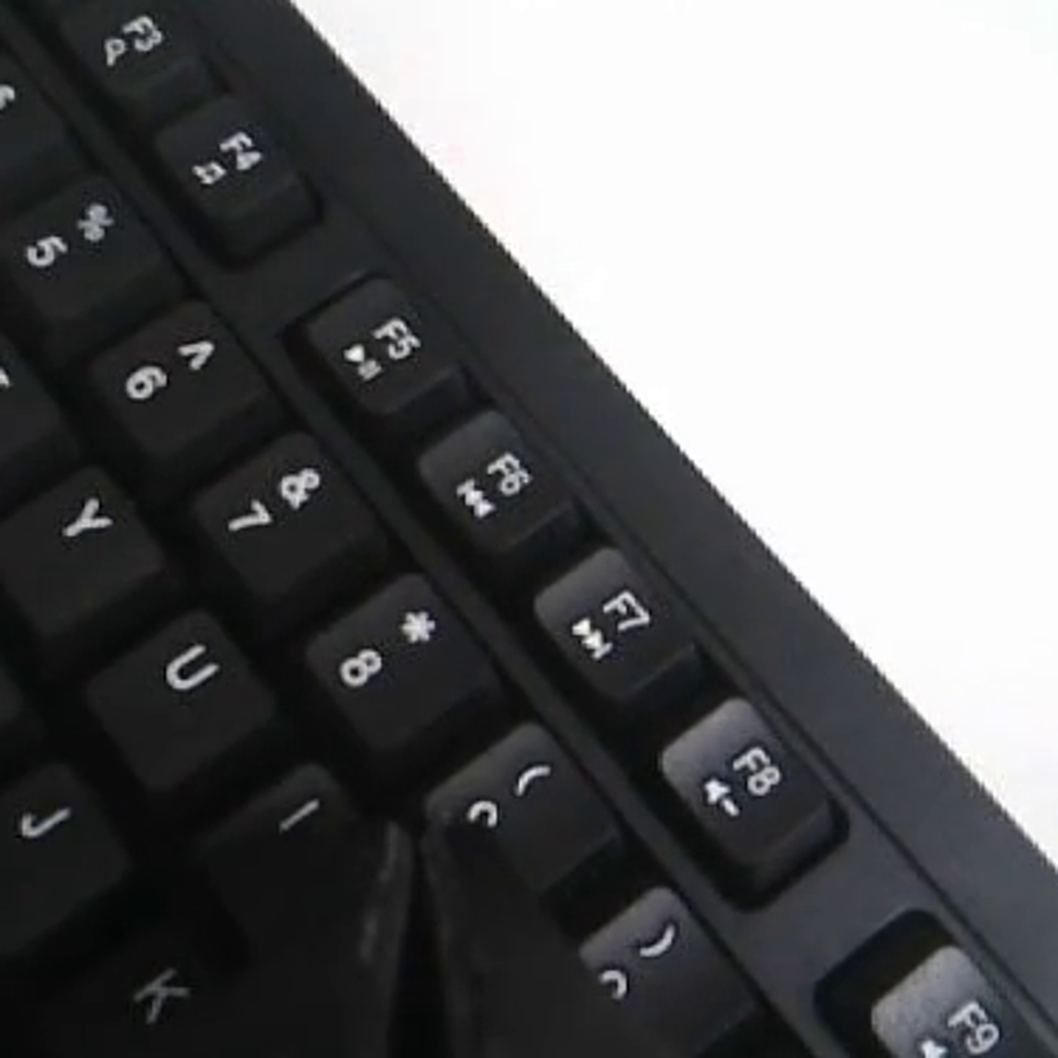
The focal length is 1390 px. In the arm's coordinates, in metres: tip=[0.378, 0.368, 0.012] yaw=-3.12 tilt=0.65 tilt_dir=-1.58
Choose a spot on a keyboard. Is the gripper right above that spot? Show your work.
Keyboard: at (23, 529)
Going straight down, the gripper lands at: (411, 997)
Offset right in the picture: about -0.038 m
Offset up in the picture: about 0.044 m
Picture right, in the arm's axes = (cos(yaw), sin(yaw)) = (cos(-3.12), sin(-3.12)) = (-1.000, -0.022)
Picture up, in the arm's axes = (-sin(yaw), cos(yaw)) = (0.022, -1.000)
Move = offset right * picture right + offset up * picture up = -0.038 * (-1.000, -0.022) + 0.044 * (0.022, -1.000) = (0.039, -0.043) m
New position = tip + move = (0.378, 0.368) + (0.039, -0.043) = (0.417, 0.325) m
Length of the move = sqrt(0.039^2 + (-0.043)^2) = 0.058 m
Lined up (within 0.02 m)? 0.058 >= 0.02, so no
